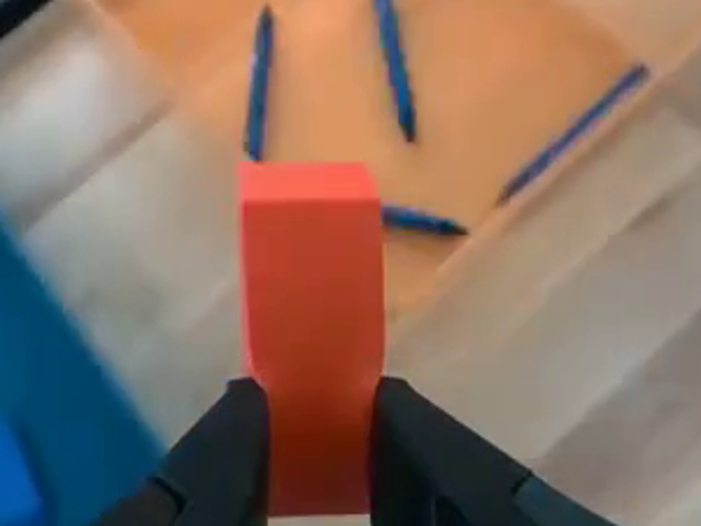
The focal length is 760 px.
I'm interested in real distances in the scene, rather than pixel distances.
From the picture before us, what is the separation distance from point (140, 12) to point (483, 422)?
0.256 meters

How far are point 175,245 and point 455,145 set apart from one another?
0.133 m

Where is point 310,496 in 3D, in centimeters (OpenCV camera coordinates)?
(-0.5, 3.1, 9.9)

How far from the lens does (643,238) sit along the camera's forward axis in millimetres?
331

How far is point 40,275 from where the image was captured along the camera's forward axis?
0.308m

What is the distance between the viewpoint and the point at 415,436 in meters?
0.088

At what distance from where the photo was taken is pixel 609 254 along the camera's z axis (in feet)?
1.080

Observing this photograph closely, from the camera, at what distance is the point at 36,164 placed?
35.0 centimetres

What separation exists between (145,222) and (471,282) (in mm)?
147

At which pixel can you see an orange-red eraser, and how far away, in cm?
[313, 308], 9.5 cm

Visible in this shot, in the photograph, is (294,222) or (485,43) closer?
(294,222)

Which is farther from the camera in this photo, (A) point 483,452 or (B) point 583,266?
(B) point 583,266

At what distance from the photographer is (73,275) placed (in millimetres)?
331

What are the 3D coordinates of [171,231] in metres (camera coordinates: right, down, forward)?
(-0.082, -0.014, 0.337)

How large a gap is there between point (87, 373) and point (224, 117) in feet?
0.441

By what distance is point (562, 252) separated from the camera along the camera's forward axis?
12.99 inches

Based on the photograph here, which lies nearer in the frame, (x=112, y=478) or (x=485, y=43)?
(x=112, y=478)

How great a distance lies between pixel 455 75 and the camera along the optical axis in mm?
357
